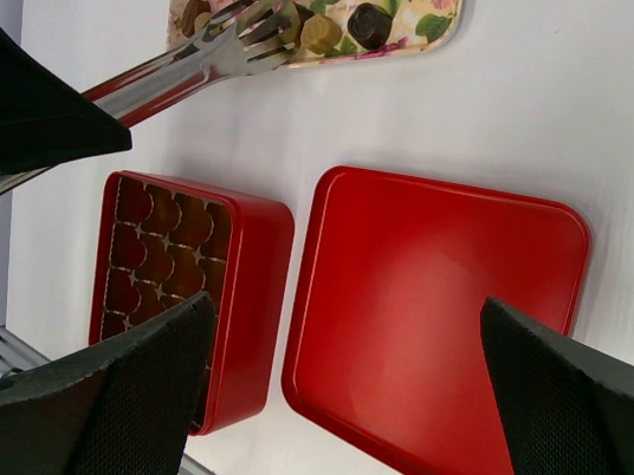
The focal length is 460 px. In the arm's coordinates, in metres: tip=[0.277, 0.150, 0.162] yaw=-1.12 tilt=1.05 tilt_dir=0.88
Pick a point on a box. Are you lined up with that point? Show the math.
Box: pixel (252, 287)
Where the gripper would land if it went straight down: (499, 289)
Offset right in the picture ~ -0.168 m
Offset up in the picture ~ -0.003 m
Picture right, in the arm's axes = (cos(yaw), sin(yaw)) = (cos(-1.12), sin(-1.12)) = (0.436, -0.900)
Picture up, in the arm's axes = (-sin(yaw), cos(yaw)) = (0.900, 0.436)
Move = offset right * picture right + offset up * picture up = -0.168 * (0.436, -0.900) + (-0.003) * (0.900, 0.436) = (-0.076, 0.150) m
Target = tip + move = (0.277, 0.150) + (-0.076, 0.150) = (0.201, 0.300) m
Length of the move = sqrt((-0.076)**2 + 0.150**2) = 0.168 m
Lined up (within 0.02 m)? 0.168 >= 0.02, so no
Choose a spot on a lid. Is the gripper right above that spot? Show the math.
Lid: pixel (435, 323)
Where the gripper would land if it went straight down: (499, 289)
Offset right in the picture ~ -0.041 m
Offset up in the picture ~ -0.022 m
Picture right, in the arm's axes = (cos(yaw), sin(yaw)) = (cos(-1.12), sin(-1.12)) = (0.436, -0.900)
Picture up, in the arm's axes = (-sin(yaw), cos(yaw)) = (0.900, 0.436)
Move = offset right * picture right + offset up * picture up = -0.041 * (0.436, -0.900) + (-0.022) * (0.900, 0.436) = (-0.038, 0.027) m
Target = tip + move = (0.277, 0.150) + (-0.038, 0.027) = (0.239, 0.177) m
Length of the move = sqrt((-0.038)**2 + 0.027**2) = 0.047 m
Lined up (within 0.02 m)? 0.047 >= 0.02, so no
